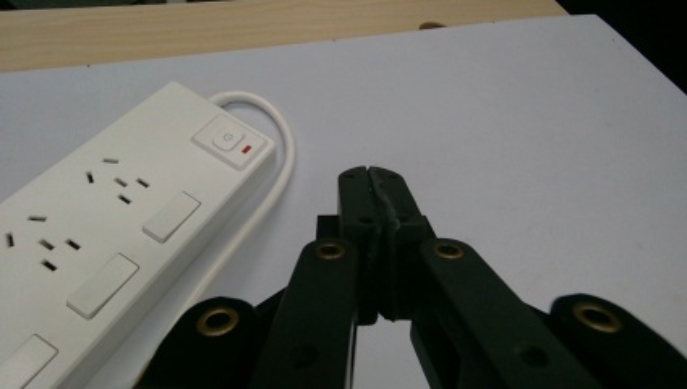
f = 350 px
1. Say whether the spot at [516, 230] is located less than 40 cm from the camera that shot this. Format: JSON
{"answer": true}
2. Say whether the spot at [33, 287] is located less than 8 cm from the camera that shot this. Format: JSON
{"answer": false}
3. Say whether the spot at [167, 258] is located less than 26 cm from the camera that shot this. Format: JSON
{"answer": true}
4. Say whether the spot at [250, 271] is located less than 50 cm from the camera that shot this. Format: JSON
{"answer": true}
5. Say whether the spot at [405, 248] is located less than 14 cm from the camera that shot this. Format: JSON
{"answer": true}
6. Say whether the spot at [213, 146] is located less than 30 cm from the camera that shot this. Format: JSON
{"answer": true}
